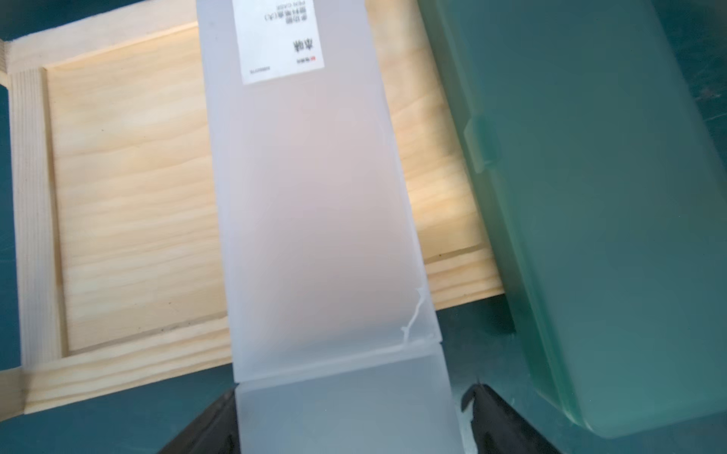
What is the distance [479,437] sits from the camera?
0.087 metres

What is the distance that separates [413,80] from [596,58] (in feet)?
0.248

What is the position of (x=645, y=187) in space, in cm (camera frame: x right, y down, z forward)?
(10.6, -1.8, 9.4)

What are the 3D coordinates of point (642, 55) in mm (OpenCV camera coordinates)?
(112, -68, 101)

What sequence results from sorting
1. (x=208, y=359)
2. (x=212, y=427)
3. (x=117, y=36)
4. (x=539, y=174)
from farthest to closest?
(x=117, y=36), (x=208, y=359), (x=539, y=174), (x=212, y=427)

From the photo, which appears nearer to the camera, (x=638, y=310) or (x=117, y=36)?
(x=638, y=310)

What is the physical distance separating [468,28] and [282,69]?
0.266 feet

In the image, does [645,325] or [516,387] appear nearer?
[645,325]

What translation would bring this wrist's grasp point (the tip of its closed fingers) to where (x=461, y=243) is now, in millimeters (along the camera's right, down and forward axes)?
(47, -49, 23)

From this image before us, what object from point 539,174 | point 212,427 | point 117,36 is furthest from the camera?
point 117,36

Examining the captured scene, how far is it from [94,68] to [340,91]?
0.514 ft

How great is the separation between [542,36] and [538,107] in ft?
0.096

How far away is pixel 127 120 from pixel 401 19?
163mm

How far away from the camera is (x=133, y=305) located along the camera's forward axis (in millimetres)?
129

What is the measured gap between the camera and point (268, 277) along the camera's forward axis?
0.314 ft

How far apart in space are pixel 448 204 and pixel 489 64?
56 millimetres

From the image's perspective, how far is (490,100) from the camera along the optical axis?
104 mm

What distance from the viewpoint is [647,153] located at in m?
0.096

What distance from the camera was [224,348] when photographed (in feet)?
0.393

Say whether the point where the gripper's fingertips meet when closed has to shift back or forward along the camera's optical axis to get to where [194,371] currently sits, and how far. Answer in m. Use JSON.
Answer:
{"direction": "forward", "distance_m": 0.024}

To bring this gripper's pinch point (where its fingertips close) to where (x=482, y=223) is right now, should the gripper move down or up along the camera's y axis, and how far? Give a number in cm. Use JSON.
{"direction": "up", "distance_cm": 5.7}

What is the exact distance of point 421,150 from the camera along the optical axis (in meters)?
0.130

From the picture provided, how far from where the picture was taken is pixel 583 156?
0.098 meters

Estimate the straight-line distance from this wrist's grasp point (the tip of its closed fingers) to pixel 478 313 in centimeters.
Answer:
6.5

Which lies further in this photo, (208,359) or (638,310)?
(208,359)

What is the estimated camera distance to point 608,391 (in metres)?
0.082

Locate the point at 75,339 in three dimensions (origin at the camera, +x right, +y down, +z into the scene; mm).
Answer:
(-143, 47, 127)
